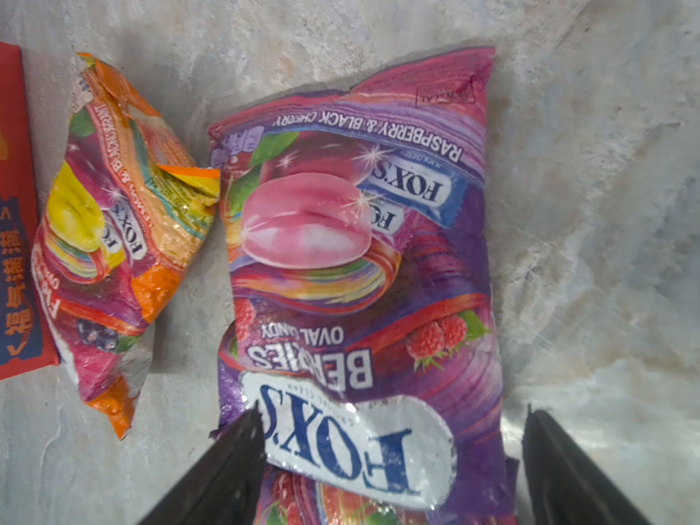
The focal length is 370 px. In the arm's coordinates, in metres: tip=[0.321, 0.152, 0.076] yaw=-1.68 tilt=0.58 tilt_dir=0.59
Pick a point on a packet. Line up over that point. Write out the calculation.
Packet: at (127, 218)
Going straight down, the gripper lands at: (428, 377)
Error right in the picture ≈ -0.132 m
Error up in the picture ≈ 0.049 m
Picture right, in the arm's axes = (cos(yaw), sin(yaw)) = (cos(-1.68), sin(-1.68)) = (-0.109, -0.994)
Picture up, in the arm's axes = (-sin(yaw), cos(yaw)) = (0.994, -0.109)
Move = error right × picture right + error up × picture up = -0.132 × (-0.109, -0.994) + 0.049 × (0.994, -0.109) = (0.063, 0.126) m
New position = tip + move = (0.321, 0.152) + (0.063, 0.126) = (0.384, 0.278) m
Distance to move = √(0.063² + 0.126²) = 0.141 m
Lined up already (within 0.02 m)? 0.141 ≥ 0.02, so no
